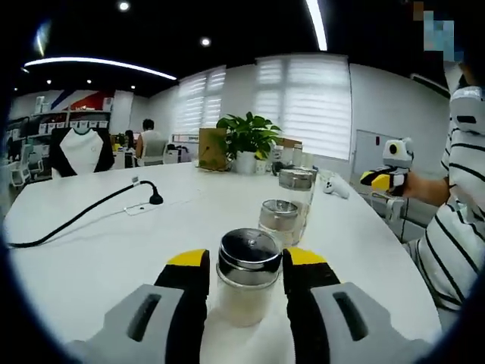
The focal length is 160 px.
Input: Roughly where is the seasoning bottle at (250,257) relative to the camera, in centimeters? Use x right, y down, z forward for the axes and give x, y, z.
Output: (0.2, 4.7, 8.9)
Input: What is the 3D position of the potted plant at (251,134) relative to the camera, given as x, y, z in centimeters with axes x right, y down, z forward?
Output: (2.3, -25.4, 86.9)
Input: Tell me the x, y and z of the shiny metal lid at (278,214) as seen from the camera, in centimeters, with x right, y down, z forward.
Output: (3.2, 3.6, 16.4)
